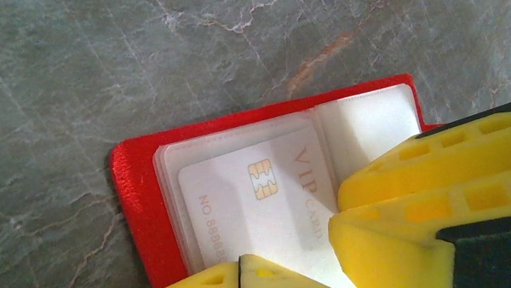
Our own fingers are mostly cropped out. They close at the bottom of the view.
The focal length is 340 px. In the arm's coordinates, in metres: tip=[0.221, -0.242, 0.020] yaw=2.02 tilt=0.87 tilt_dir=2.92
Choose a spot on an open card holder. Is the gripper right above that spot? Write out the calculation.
Open card holder: at (139, 192)
Going straight down, the gripper lands at: (224, 269)
Error right in the image ≈ -0.028 m
Error up in the image ≈ 0.022 m
Image right, in the arm's axes = (cos(yaw), sin(yaw)) = (cos(2.02), sin(2.02)) = (-0.434, 0.901)
Image up, in the arm's axes = (-sin(yaw), cos(yaw)) = (-0.901, -0.434)
Move = error right × image right + error up × image up = -0.028 × (-0.434, 0.901) + 0.022 × (-0.901, -0.434) = (-0.008, -0.035) m
Target = tip + move = (0.221, -0.242) + (-0.008, -0.035) = (0.213, -0.277) m
Distance to move = √((-0.008)² + (-0.035)²) = 0.036 m
Lined up (within 0.02 m)? 0.036 ≥ 0.02, so no
